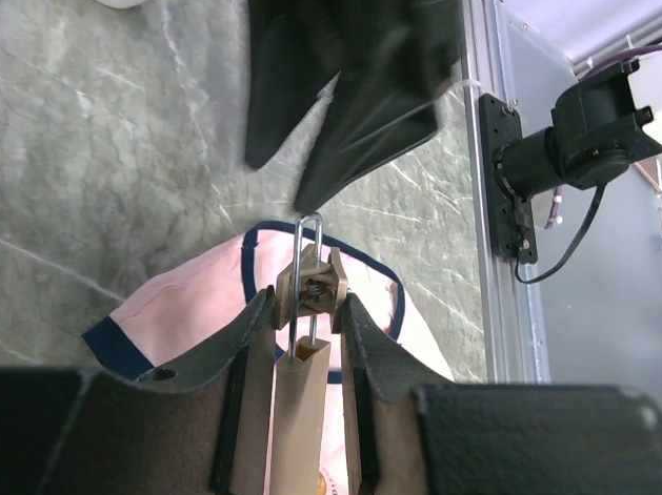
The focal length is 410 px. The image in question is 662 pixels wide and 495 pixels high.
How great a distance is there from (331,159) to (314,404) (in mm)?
99

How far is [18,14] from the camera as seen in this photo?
0.777ft

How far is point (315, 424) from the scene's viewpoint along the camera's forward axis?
15.6 cm

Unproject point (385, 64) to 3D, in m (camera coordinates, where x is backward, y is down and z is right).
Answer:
(-0.149, -0.066, 0.020)

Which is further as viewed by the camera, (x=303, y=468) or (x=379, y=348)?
(x=303, y=468)

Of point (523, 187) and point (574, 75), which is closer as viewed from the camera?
point (523, 187)

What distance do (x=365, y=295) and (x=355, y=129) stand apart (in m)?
0.173

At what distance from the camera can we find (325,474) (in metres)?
0.265

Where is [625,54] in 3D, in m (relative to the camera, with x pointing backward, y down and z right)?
(-0.357, -0.168, 0.256)

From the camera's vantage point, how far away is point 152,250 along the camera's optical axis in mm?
245

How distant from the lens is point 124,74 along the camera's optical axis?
262 millimetres

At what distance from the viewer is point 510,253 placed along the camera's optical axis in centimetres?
43.4

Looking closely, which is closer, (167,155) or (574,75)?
(167,155)

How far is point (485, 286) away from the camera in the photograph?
0.410 metres

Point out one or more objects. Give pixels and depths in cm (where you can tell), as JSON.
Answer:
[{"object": "underwear", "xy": [193, 307], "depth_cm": 24.4}, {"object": "hanger bar", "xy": [298, 416]}]

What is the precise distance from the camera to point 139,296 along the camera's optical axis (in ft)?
0.760

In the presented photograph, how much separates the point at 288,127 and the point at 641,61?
313 mm

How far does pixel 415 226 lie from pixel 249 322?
0.941 feet
